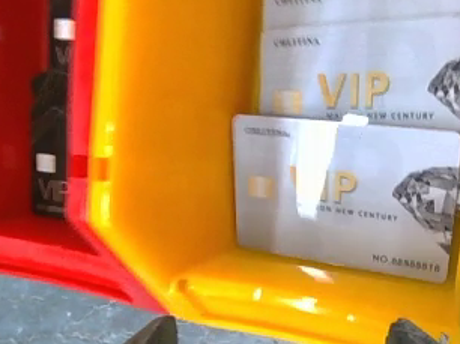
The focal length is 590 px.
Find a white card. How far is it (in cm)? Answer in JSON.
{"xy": [335, 193], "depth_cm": 21.6}
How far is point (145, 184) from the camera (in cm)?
18.7
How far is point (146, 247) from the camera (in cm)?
19.3
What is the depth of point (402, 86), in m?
0.200
